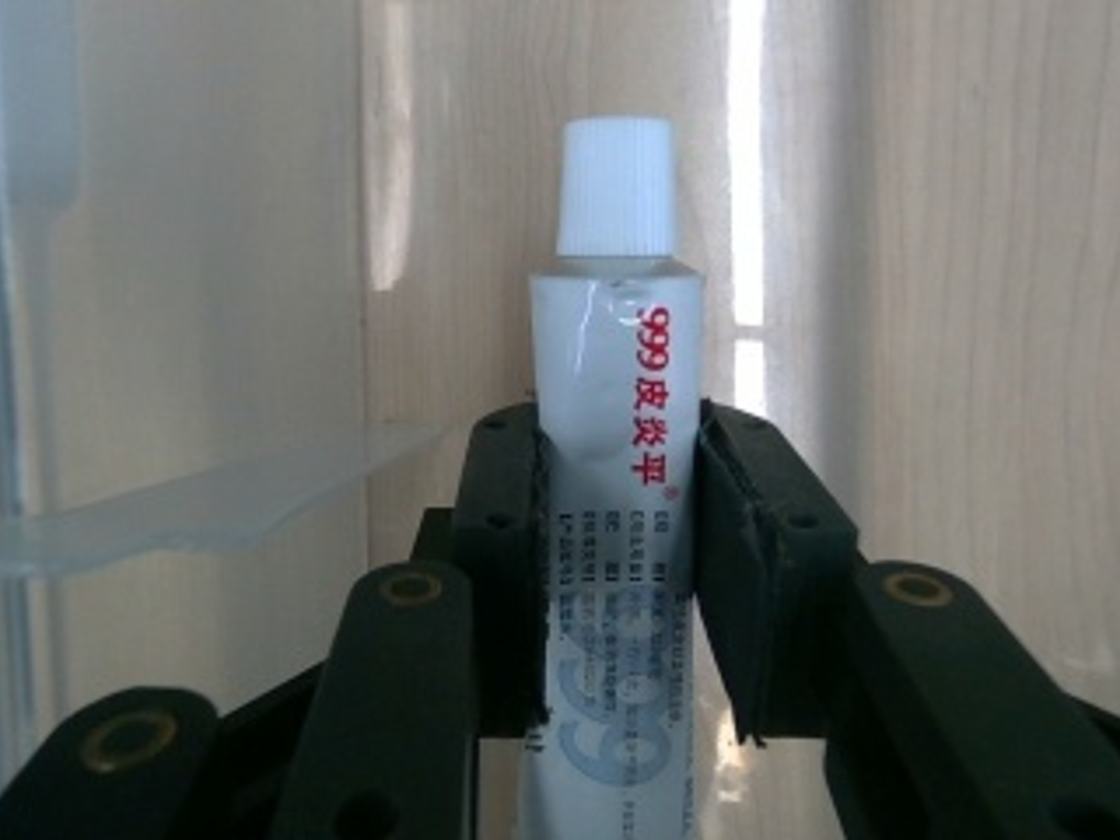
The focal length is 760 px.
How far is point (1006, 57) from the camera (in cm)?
14.8
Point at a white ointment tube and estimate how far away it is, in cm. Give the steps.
Location: (617, 299)
Edge pixels: (551, 477), (691, 480)
Span in pixels = sqrt((691 - 551)^2 + (480 - 477)^2) = 140 px
Actual span: about 1.8 cm
Depth = focal length * actual span / span in pixels = 760 * 1.8 / 140 = 9.8 cm
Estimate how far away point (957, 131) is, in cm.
14.9
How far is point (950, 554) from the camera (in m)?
0.15
